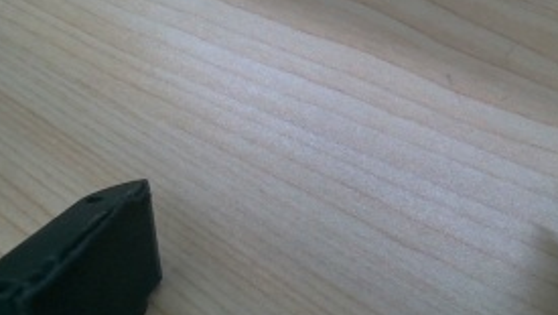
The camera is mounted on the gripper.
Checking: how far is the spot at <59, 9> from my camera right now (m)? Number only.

0.14

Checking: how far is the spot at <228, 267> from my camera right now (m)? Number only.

0.10

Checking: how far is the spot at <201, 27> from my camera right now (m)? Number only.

0.13

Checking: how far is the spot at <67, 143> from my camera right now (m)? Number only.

0.12

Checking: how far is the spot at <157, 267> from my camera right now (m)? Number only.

0.09

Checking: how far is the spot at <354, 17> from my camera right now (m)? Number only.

0.13

